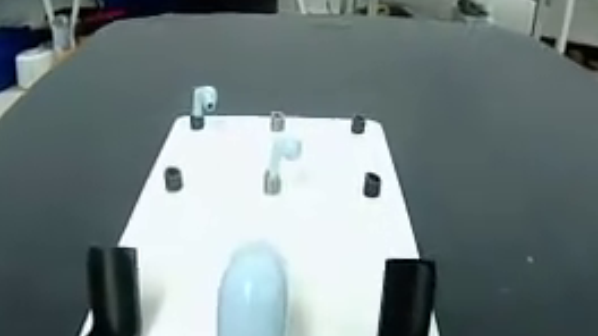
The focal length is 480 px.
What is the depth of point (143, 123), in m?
0.383
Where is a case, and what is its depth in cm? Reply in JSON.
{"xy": [254, 314], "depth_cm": 14.3}
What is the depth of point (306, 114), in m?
0.396
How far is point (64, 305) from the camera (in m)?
0.219
